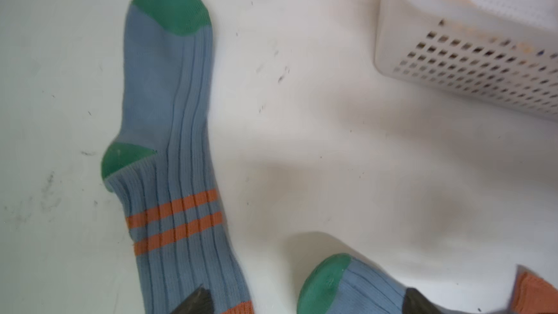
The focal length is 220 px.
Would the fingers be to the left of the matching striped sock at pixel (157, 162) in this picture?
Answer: Nope
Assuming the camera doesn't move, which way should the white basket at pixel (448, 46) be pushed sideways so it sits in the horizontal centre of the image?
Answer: Left
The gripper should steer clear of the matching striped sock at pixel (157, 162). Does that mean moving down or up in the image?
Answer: Down
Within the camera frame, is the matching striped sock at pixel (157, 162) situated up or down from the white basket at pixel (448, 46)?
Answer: Down
